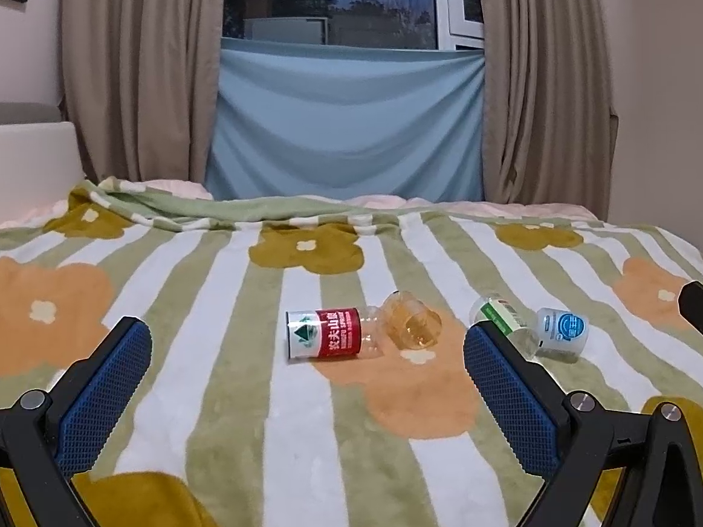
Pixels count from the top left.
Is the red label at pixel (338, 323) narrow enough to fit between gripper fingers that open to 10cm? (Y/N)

Y

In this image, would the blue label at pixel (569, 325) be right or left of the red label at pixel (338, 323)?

right

